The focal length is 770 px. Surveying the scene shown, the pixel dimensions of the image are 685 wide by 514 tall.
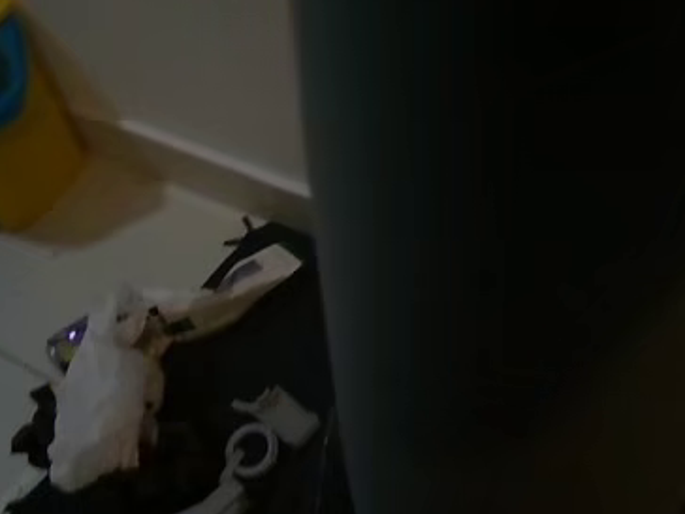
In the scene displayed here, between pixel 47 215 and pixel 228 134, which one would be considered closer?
pixel 228 134

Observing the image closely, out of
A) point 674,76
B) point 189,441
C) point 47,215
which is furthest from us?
point 47,215

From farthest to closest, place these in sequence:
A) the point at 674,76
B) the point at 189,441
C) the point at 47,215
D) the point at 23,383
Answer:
1. the point at 47,215
2. the point at 23,383
3. the point at 189,441
4. the point at 674,76

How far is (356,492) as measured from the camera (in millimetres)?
62

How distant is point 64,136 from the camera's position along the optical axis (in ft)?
2.926

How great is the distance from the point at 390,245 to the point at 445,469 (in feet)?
0.065

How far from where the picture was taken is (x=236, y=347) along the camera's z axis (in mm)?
716

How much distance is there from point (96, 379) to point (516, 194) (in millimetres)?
616

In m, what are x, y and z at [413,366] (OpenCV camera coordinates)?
(0.005, 0.008, 0.055)

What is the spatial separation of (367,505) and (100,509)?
25.40 inches

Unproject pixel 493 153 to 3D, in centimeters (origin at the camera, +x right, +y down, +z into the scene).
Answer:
(0.9, -0.6, 4.3)

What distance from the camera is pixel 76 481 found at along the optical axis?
1.965ft

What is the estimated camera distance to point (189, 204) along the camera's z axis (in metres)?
0.860

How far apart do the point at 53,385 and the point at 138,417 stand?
0.381ft

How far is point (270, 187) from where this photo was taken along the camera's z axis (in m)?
0.777

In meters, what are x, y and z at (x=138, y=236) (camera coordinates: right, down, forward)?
(-0.220, -0.020, 0.848)

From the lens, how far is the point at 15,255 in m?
0.871

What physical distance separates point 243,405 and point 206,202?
0.901 feet

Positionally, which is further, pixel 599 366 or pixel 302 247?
pixel 302 247

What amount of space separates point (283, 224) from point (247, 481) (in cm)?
28.9

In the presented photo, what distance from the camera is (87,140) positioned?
927mm

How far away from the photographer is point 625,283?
0.147ft

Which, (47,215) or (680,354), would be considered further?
(47,215)
